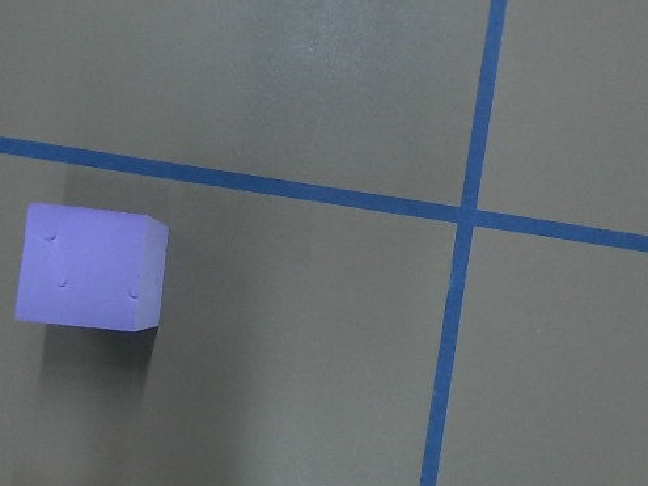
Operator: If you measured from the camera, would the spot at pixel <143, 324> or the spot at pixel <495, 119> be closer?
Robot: the spot at pixel <143, 324>
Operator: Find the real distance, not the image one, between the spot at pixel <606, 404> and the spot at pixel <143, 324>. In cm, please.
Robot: approx. 28.2 cm
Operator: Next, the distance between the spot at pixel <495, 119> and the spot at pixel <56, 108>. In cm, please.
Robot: approx. 27.1 cm
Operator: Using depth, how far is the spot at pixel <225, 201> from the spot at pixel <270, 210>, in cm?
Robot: approx. 2.8 cm
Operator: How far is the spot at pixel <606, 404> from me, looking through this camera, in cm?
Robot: approx. 37.6 cm
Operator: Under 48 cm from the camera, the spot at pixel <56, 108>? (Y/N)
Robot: Y
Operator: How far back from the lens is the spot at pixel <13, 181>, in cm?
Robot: approx. 36.1 cm
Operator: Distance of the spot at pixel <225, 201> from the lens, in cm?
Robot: approx. 36.9 cm
